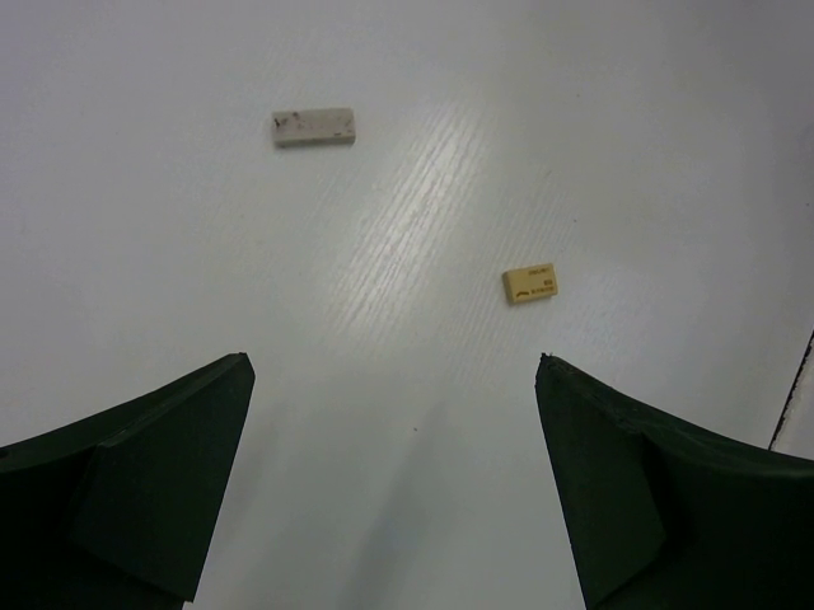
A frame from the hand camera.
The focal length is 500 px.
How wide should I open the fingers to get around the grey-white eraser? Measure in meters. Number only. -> 0.023
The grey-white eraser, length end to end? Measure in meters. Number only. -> 0.053
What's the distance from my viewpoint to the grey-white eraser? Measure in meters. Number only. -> 0.331
